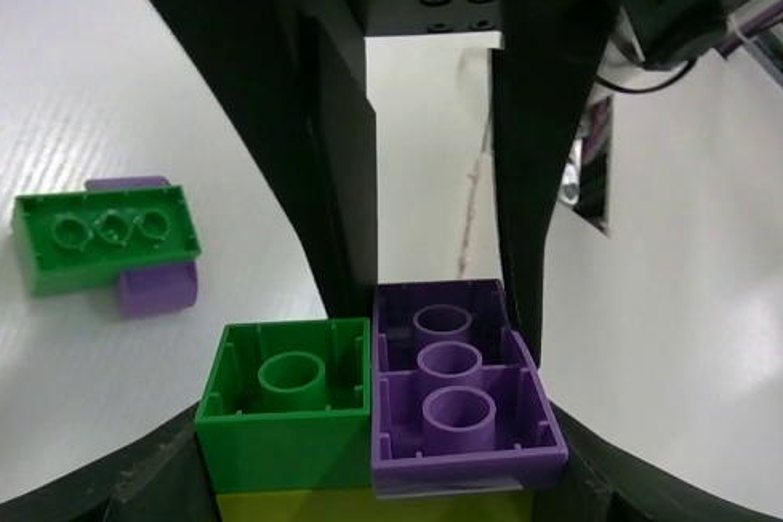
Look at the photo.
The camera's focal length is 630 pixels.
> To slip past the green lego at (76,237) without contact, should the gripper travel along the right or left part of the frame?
right
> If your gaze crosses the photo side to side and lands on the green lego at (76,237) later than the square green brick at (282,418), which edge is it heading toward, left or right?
left
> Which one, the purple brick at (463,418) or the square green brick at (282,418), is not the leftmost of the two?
the purple brick
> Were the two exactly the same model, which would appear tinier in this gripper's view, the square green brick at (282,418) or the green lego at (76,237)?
the green lego
